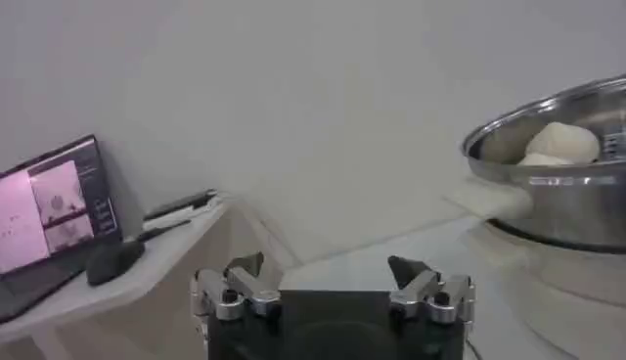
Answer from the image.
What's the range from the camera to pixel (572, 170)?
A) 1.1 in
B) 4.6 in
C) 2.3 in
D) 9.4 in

D)

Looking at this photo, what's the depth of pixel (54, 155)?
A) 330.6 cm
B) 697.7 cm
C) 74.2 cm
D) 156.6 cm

C)

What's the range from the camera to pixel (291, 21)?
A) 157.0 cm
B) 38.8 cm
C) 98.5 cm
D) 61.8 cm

D)

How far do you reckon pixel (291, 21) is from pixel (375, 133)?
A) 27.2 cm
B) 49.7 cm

A)

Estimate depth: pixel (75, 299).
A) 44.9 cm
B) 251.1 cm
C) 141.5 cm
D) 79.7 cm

A)

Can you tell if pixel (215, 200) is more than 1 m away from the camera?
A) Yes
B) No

B)

